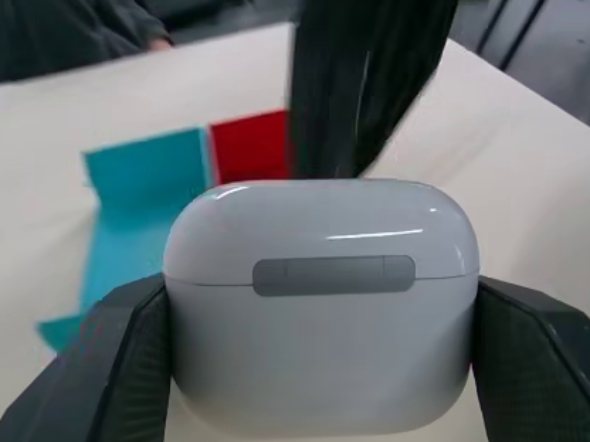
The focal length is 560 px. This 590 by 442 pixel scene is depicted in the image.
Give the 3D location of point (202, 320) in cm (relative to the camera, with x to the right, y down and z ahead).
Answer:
(-1.5, 1.6, 8.5)

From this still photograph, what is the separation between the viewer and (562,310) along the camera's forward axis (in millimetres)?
76

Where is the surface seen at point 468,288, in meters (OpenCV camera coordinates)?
(0.027, 0.011, 0.087)

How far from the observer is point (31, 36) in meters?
0.803

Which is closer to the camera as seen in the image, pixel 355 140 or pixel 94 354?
pixel 94 354

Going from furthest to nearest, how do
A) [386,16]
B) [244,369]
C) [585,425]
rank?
1. [386,16]
2. [244,369]
3. [585,425]

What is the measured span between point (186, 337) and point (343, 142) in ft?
0.181

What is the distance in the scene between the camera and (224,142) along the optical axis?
35.3 centimetres

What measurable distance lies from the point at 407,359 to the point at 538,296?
2.2 cm

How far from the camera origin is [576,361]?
0.065m

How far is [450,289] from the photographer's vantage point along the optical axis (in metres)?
0.086

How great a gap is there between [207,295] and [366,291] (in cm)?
2.4

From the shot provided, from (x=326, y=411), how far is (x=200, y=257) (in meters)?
0.031

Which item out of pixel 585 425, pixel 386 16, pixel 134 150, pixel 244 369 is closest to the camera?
pixel 585 425

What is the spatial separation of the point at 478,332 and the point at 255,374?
0.038 metres

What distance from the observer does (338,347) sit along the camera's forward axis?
0.085 m

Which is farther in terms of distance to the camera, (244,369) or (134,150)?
(134,150)

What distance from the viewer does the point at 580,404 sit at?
0.202 ft

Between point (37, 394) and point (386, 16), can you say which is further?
point (386, 16)

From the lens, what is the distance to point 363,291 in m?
0.084

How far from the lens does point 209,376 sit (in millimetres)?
86

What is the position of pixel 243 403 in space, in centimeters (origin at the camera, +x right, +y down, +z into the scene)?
(-0.8, 2.8, 8.4)
